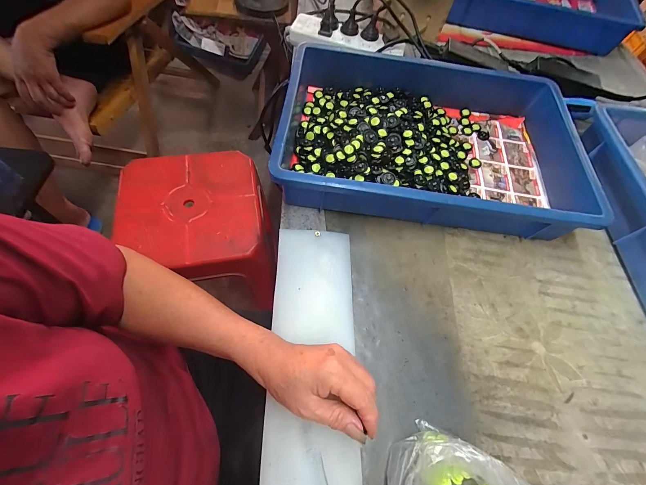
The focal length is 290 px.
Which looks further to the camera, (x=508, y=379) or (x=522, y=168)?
(x=522, y=168)

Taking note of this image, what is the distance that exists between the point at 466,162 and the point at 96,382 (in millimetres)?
525

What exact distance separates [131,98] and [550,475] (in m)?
1.189

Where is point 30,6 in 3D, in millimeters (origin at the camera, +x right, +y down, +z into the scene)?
(-703, -566, 707)

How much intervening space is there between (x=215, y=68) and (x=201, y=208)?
43.11 inches

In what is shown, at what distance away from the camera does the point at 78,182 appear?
3.432ft

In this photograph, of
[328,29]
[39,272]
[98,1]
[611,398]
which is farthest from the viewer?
[98,1]

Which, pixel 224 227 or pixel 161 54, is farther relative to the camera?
pixel 161 54

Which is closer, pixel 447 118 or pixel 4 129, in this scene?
pixel 447 118

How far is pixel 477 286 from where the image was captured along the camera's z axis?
15.26 inches

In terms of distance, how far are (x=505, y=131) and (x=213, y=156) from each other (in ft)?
1.846

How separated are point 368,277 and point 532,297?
218 mm

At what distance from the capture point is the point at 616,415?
0.328 m

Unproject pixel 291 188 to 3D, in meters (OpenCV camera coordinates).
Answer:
(-0.038, -0.065, 0.357)

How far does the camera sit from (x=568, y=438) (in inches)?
12.36

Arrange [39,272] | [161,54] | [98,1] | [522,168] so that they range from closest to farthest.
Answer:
[39,272] < [522,168] < [98,1] < [161,54]

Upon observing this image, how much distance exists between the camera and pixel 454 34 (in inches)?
24.67

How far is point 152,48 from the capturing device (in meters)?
0.939

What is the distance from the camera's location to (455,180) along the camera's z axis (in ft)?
1.433

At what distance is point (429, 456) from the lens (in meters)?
0.262

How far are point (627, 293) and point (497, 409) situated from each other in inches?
10.32

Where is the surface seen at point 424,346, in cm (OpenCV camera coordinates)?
(11.9, 12.3, 34.5)

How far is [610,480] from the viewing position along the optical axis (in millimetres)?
299
